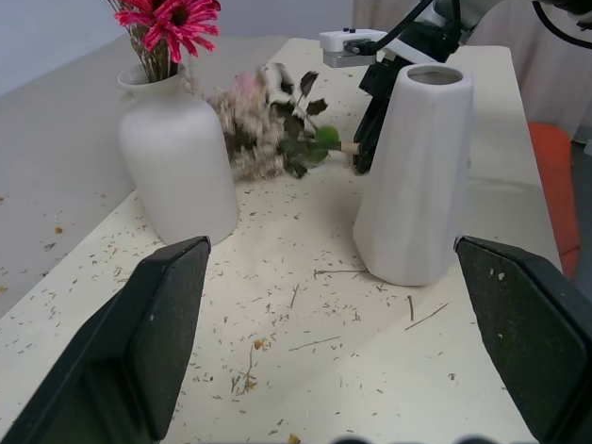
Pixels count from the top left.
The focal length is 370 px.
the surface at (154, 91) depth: 9.4 inches.
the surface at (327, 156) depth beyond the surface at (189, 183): 5.3 inches.
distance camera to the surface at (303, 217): 13.0 inches.
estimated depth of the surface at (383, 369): 8.7 inches.
